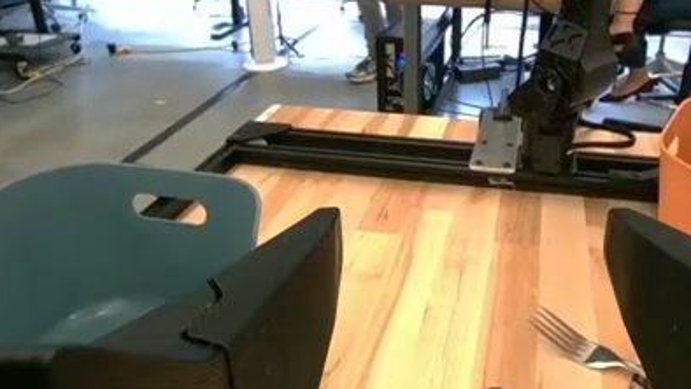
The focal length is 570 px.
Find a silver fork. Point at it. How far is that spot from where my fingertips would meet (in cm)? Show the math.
Where the fingertips would meet: at (475, 234), depth ≈ 11.0 cm
Silver fork: at (595, 356), depth ≈ 39.1 cm
Forward = object depth - fingertip depth = 39.1 - 11.0 = 28.1 cm
Right of the fingertips ≈ 10.9 cm
Down from the fingertips ≈ 13.4 cm
Distance = sqrt(forward^2 + right^2 + down^2) = sqrt(28.1^2 + 10.9^2 + 13.4^2) = 33.0 cm
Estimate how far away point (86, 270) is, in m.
0.412
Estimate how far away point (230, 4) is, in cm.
408.3
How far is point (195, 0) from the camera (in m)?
4.496
